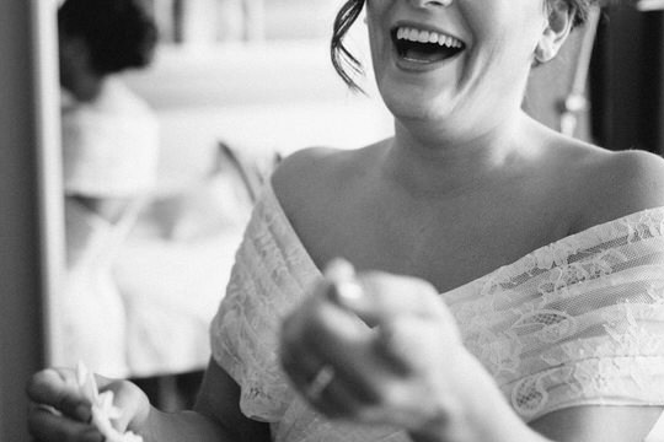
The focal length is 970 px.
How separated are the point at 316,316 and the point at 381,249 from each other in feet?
1.78

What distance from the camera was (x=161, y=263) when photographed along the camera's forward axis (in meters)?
1.54

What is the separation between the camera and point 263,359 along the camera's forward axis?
115cm

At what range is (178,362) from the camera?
1595mm

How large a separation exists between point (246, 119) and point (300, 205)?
1.16 feet

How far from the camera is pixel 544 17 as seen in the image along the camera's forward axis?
1.05 meters

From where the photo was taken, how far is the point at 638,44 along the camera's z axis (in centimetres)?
152

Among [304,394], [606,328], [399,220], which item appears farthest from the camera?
[399,220]

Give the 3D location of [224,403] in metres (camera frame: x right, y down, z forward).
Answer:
(-0.14, 0.23, 1.23)

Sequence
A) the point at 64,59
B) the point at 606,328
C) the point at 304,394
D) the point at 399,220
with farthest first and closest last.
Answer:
1. the point at 64,59
2. the point at 399,220
3. the point at 606,328
4. the point at 304,394

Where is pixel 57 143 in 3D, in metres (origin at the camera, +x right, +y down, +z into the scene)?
(-0.42, -0.12, 1.47)

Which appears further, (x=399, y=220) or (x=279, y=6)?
(x=279, y=6)

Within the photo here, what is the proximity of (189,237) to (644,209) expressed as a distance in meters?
0.78

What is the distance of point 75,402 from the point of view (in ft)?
3.04

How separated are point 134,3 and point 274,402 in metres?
0.66

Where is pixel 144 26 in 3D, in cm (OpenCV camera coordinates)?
(-29, -30, 145)

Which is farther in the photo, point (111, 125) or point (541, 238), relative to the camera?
point (111, 125)

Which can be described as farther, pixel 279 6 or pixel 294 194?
pixel 279 6

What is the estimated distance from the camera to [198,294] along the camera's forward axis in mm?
1570

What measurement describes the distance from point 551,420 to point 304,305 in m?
0.42

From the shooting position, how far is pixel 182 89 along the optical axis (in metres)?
1.50

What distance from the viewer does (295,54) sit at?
155 cm

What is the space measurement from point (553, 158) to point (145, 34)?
26.7 inches
